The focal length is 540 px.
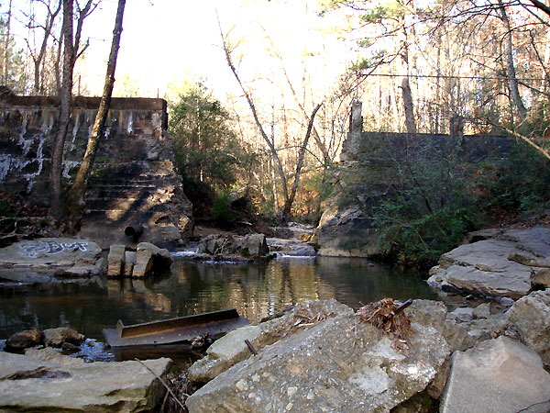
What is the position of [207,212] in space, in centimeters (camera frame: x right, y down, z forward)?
(-272, 24, 2177)

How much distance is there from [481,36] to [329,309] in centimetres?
963

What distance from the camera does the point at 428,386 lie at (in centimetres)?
312

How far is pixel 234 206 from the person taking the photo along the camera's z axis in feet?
71.8

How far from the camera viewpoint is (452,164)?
1378 centimetres

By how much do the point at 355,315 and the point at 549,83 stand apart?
9.68 metres

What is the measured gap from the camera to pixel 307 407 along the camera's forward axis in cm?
274

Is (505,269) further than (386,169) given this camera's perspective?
No

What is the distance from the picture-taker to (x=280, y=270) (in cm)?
1258

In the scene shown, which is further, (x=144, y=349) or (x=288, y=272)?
(x=288, y=272)

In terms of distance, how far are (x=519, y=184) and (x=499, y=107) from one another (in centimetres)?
365

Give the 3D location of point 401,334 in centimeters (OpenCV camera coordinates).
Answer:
(76, 77, 326)

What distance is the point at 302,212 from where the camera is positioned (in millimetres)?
31203

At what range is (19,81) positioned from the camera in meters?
31.8

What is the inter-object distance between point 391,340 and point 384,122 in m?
18.7

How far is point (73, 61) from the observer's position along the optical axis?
14273 mm

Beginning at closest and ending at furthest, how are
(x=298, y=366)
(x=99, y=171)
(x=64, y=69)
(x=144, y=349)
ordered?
(x=298, y=366) → (x=144, y=349) → (x=64, y=69) → (x=99, y=171)

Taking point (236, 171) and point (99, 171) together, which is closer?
point (99, 171)

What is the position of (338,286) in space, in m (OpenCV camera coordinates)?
(1.17, 1.47, 9.89)

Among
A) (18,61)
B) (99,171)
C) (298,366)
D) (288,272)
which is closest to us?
(298,366)

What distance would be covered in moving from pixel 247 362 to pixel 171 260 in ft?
31.5

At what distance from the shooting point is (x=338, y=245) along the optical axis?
17.1 meters

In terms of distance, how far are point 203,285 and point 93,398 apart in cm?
693
